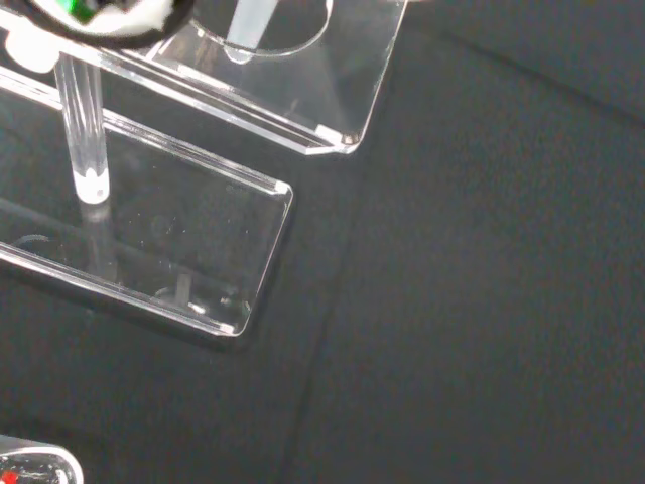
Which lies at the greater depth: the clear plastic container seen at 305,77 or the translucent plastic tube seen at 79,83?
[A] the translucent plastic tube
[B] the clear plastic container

A

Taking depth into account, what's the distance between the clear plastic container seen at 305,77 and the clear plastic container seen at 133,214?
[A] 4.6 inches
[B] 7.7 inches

B

